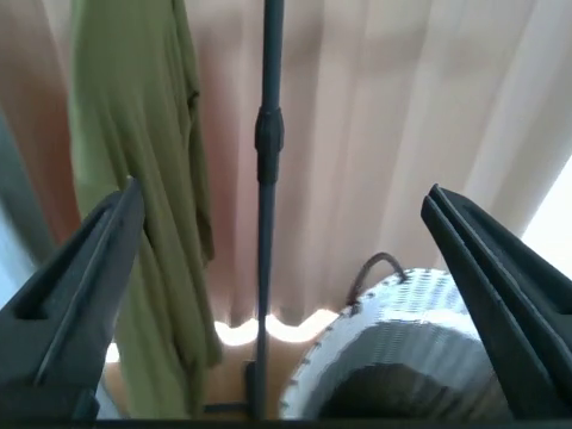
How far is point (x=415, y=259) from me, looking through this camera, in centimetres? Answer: 102.6 centimetres.
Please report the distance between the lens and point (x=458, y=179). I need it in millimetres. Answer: 960 millimetres.
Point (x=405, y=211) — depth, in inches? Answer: 36.4 inches.
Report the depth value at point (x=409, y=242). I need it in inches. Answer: 38.7 inches.
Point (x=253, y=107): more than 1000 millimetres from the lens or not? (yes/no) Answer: No.
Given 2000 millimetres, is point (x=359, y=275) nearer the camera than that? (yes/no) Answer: Yes.
